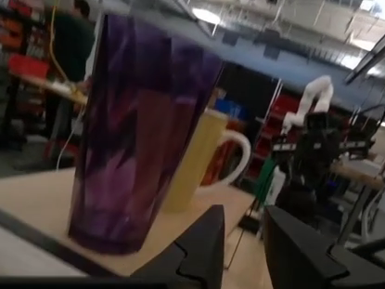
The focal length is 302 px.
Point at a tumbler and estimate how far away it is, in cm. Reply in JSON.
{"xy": [140, 139], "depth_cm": 20.4}
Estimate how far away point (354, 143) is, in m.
0.576
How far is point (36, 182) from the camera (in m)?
0.287
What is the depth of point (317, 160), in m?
0.593
